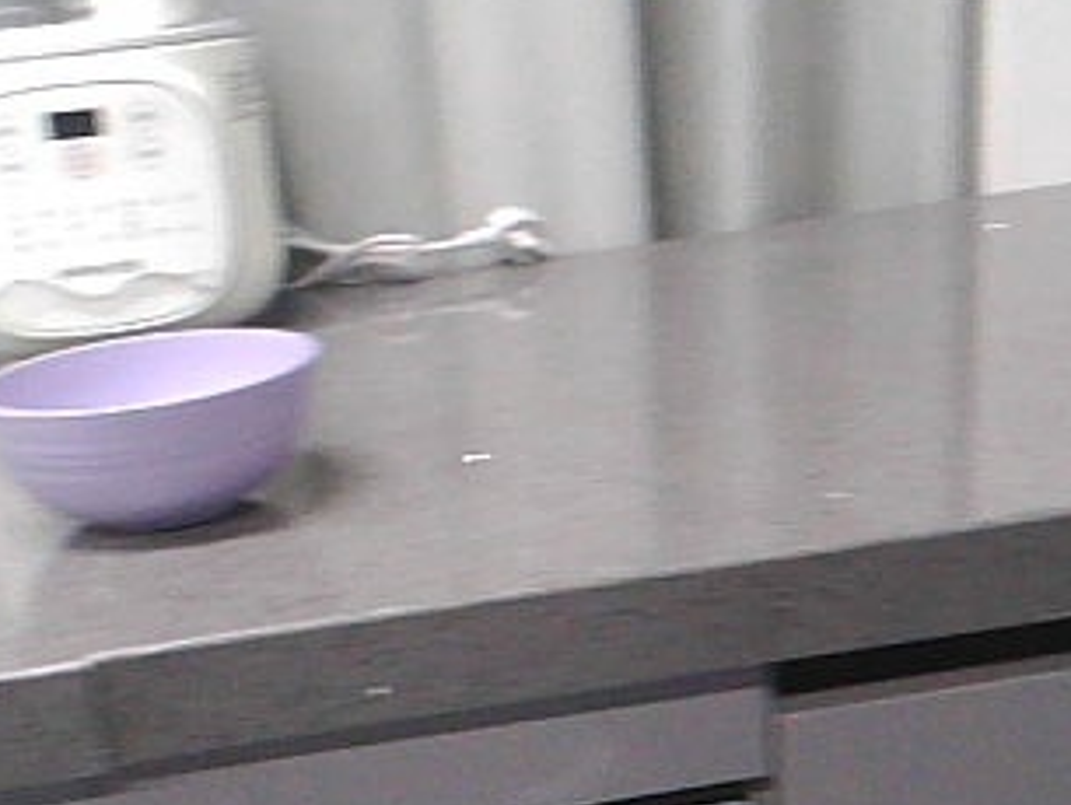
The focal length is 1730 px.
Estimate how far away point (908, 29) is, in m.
1.17
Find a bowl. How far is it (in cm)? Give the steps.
Position in the image: (138, 435)
Edge pixels: (1, 458), (304, 405)
Size in the image = sqrt((304 - 1)**2 + (458 - 405)**2) = 308 px
Physical size ~ 11.4 cm
Depth = focal length * physical size / size in the image = 1730 * 11.4 / 308 = 64.0 cm
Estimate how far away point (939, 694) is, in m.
0.60
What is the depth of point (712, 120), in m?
1.17
